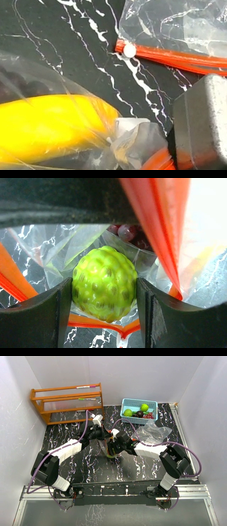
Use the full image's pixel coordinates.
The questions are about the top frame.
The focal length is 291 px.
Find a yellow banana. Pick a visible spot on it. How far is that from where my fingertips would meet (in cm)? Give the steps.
Where the fingertips would meet: at (139, 159), depth ≈ 14.9 cm
Yellow banana: at (8, 131), depth ≈ 22.9 cm
Forward = object depth - fingertip depth = 22.9 - 14.9 = 8.0 cm
Right of the fingertips ≈ -10.5 cm
Down from the fingertips ≈ -1.1 cm
Total distance = sqrt(forward^2 + right^2 + down^2) = sqrt(8.0^2 + (-10.5)^2 + (-1.1)^2) = 13.2 cm
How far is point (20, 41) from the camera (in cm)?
27.2
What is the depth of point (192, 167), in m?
0.108
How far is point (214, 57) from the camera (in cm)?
39.7
